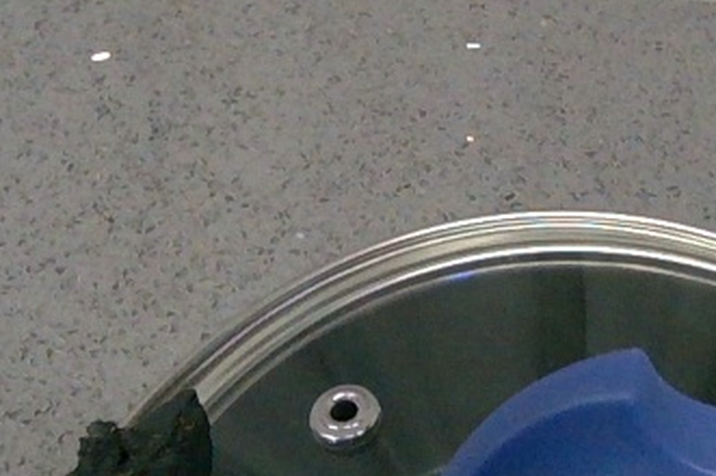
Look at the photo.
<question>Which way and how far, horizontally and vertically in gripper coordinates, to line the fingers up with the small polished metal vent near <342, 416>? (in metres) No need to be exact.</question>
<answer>0.04 metres to the left / 0.04 metres down.</answer>
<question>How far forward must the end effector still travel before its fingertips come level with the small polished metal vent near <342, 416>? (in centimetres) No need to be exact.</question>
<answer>5 centimetres.</answer>
